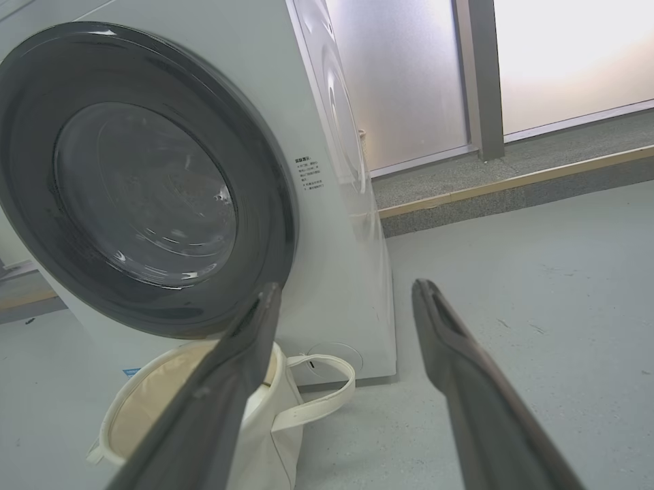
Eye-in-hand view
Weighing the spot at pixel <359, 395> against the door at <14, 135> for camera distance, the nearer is the door at <14, 135>.
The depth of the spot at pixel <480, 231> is 1.08 m.
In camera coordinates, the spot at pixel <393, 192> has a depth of 1.29 m.
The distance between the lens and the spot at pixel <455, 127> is 1.33 m.
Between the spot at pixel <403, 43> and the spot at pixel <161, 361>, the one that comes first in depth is the spot at pixel <161, 361>.
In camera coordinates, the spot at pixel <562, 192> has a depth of 1.08 m.
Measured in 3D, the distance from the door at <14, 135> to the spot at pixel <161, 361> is 0.44 m.
